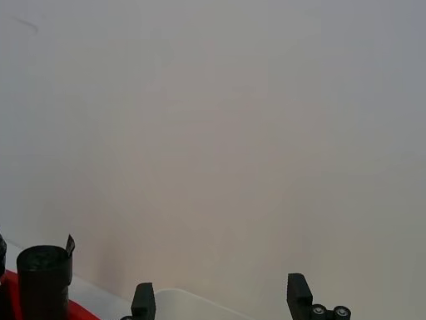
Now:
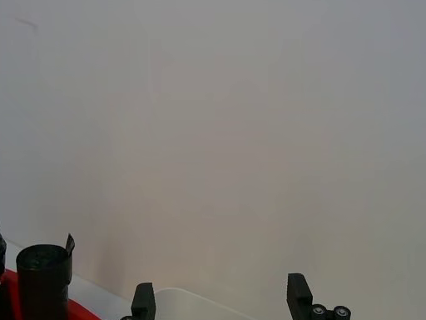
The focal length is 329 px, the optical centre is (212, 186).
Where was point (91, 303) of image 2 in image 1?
[91, 304]
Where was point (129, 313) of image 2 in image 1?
[129, 313]
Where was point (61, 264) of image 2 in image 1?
[62, 265]
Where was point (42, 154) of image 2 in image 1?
[42, 155]
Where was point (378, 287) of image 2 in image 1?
[378, 287]
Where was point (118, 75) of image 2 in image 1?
[118, 76]
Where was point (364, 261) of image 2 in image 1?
[364, 261]
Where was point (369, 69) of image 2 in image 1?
[368, 70]
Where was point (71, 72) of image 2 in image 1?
[71, 74]
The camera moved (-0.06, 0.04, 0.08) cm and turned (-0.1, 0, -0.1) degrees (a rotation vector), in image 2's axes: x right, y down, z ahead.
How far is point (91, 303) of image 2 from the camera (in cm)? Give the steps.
In image 1: (91, 304)
Lens distortion: small
Without the rotation = (91, 304) rotated by (0.1, 0, 0.1) degrees = (91, 303)
Shift in x = 91 − 91 = 0 px, too small to triangulate
Depth by eye ≈ 48.1 cm
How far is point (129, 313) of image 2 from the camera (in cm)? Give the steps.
In image 1: (129, 313)
Lens distortion: small
Without the rotation = (129, 313) rotated by (0.1, 0, 0.1) degrees = (129, 312)
Shift in y = 312 − 313 = -1 px, too small to triangulate
Depth by eye ≈ 47.6 cm
